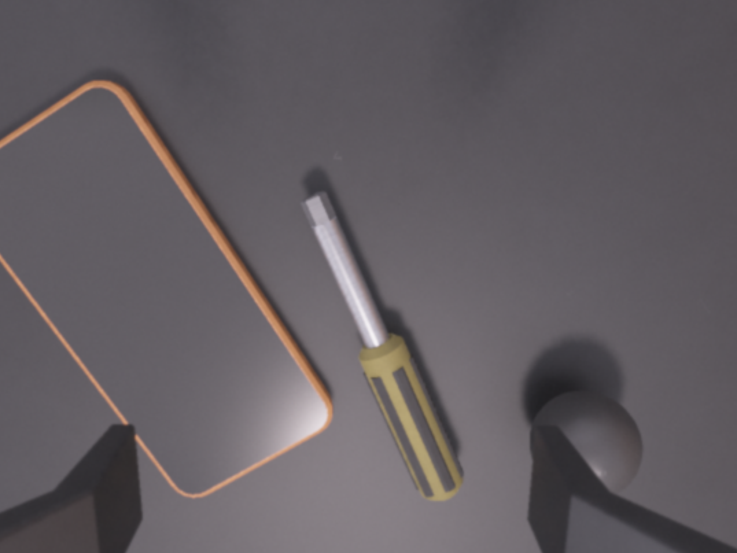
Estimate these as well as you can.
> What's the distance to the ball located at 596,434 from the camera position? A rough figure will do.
It's roughly 234mm from the lens.
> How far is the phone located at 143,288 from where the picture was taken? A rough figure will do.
Roughly 246mm from the viewpoint.
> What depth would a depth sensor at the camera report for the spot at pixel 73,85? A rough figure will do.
Depth: 235mm.
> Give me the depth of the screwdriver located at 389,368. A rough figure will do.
About 244mm from the camera.
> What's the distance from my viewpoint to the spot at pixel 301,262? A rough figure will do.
It's roughly 253mm from the lens.
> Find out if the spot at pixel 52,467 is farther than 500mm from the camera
no
